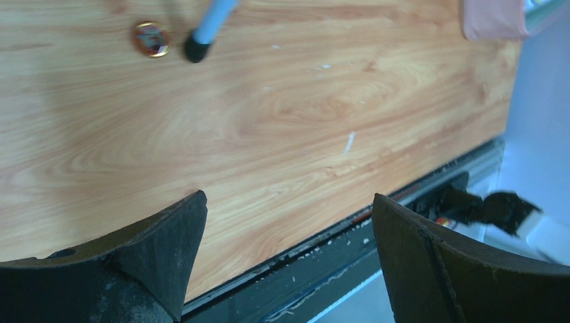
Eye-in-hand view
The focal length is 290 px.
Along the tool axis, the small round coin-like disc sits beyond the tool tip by 126 millimetres.
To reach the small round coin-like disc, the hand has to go left.
